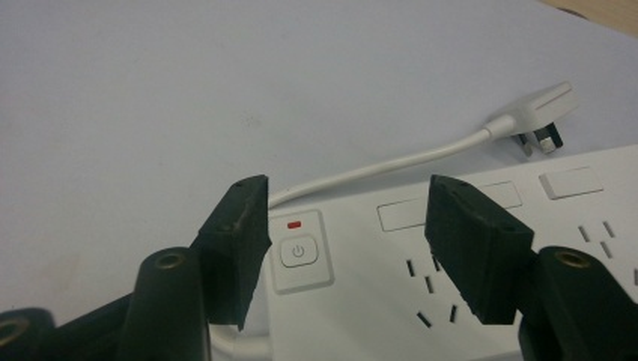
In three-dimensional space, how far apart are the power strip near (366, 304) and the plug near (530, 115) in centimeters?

13.5 cm.

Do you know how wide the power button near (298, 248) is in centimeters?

1.3 cm.

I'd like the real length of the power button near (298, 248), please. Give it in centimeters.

1.8 cm.

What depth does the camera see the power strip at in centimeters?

15.1 cm.

